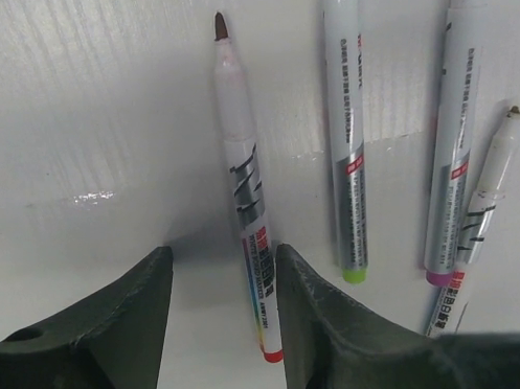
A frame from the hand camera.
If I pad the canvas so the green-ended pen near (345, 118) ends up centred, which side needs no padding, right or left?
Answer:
left
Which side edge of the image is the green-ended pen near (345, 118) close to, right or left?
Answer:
right
